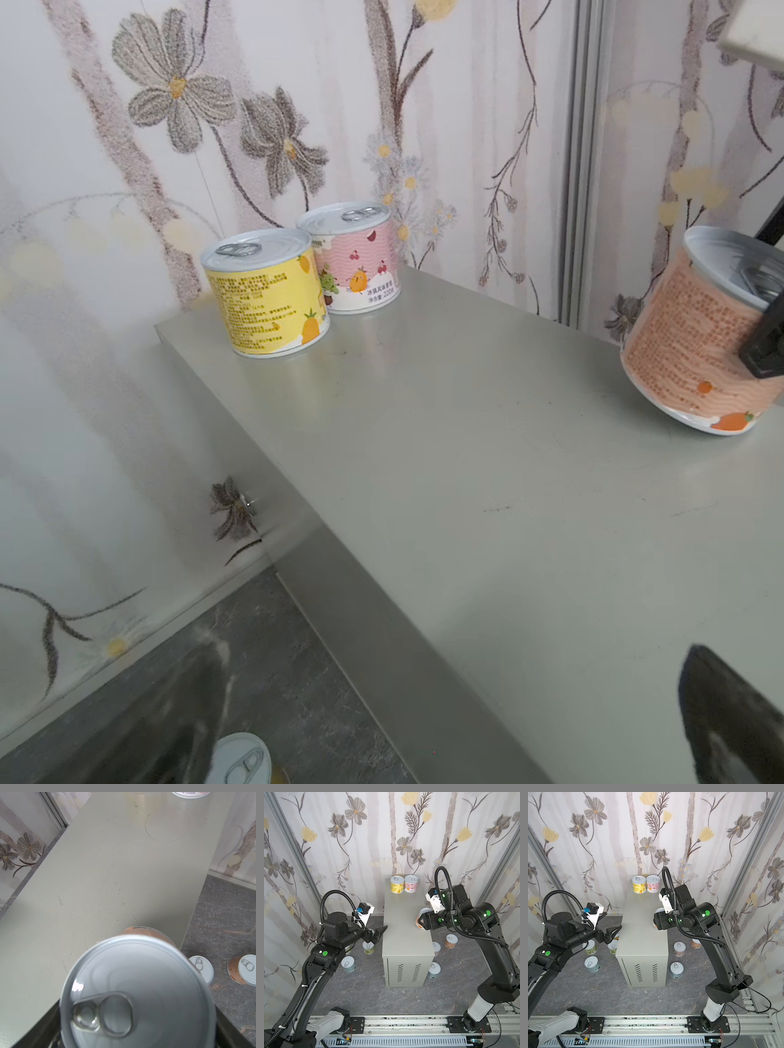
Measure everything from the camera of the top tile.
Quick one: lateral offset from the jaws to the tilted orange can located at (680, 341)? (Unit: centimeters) Roughly 10.6 centimeters to the right.
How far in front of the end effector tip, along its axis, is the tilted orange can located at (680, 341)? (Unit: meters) Approximately 0.131 meters.
